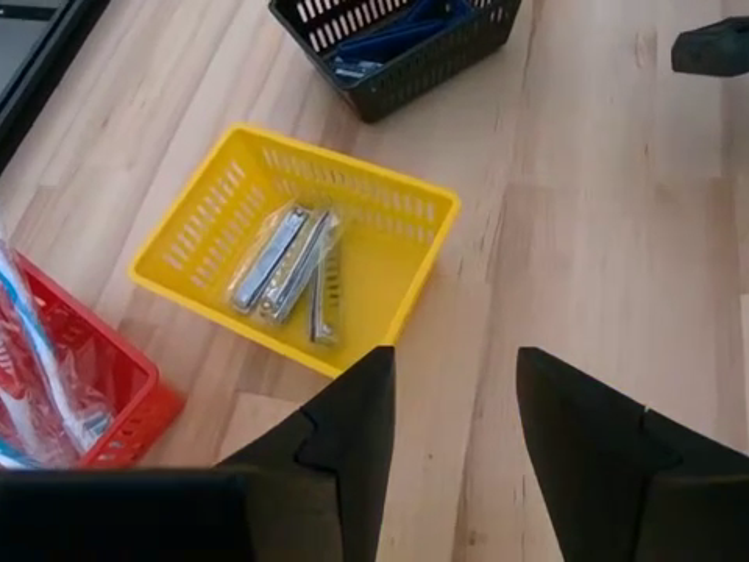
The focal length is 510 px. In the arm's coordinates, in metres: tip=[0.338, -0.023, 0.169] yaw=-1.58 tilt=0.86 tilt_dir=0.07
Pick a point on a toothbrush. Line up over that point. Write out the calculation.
Toothbrush: pixel (85, 430)
Going straight down, the gripper lands at: (466, 486)
Error right in the picture ≈ -0.199 m
Error up in the picture ≈ 0.027 m
Picture right, in the arm's axes = (cos(yaw), sin(yaw)) = (cos(-1.58), sin(-1.58)) = (-0.009, -1.000)
Picture up, in the arm's axes = (-sin(yaw), cos(yaw)) = (1.000, -0.009)
Move = error right × picture right + error up × picture up = -0.199 × (-0.009, -1.000) + 0.027 × (1.000, -0.009) = (0.029, 0.199) m
Goal = tip + move = (0.338, -0.023) + (0.029, 0.199) = (0.367, 0.176) m
Distance to move = √(0.029² + 0.199²) = 0.201 m
Already lined up (within 0.02 m)? 0.201 ≥ 0.02, so no
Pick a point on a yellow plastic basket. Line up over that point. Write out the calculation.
Yellow plastic basket: pixel (264, 170)
Going straight down, the gripper lands at: (466, 486)
Error right in the picture ≈ -0.119 m
Error up in the picture ≈ 0.186 m
Picture right, in the arm's axes = (cos(yaw), sin(yaw)) = (cos(-1.58), sin(-1.58)) = (-0.009, -1.000)
Picture up, in the arm's axes = (-sin(yaw), cos(yaw)) = (1.000, -0.009)
Move = error right × picture right + error up × picture up = -0.119 × (-0.009, -1.000) + 0.186 × (1.000, -0.009) = (0.187, 0.117) m
Goal = tip + move = (0.338, -0.023) + (0.187, 0.117) = (0.525, 0.094) m
Distance to move = √(0.187² + 0.117²) = 0.221 m
Already lined up (within 0.02 m)? 0.221 ≥ 0.02, so no
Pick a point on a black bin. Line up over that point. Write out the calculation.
Black bin: pixel (386, 83)
Going straight down, the gripper lands at: (466, 486)
Error right in the picture ≈ -0.039 m
Error up in the picture ≈ 0.241 m
Picture right, in the arm's axes = (cos(yaw), sin(yaw)) = (cos(-1.58), sin(-1.58)) = (-0.009, -1.000)
Picture up, in the arm's axes = (-sin(yaw), cos(yaw)) = (1.000, -0.009)
Move = error right × picture right + error up × picture up = -0.039 × (-0.009, -1.000) + 0.241 × (1.000, -0.009) = (0.241, 0.037) m
Goal = tip + move = (0.338, -0.023) + (0.241, 0.037) = (0.579, 0.014) m
Distance to move = √(0.241² + 0.037²) = 0.244 m
Already lined up (within 0.02 m)? 0.244 ≥ 0.02, so no
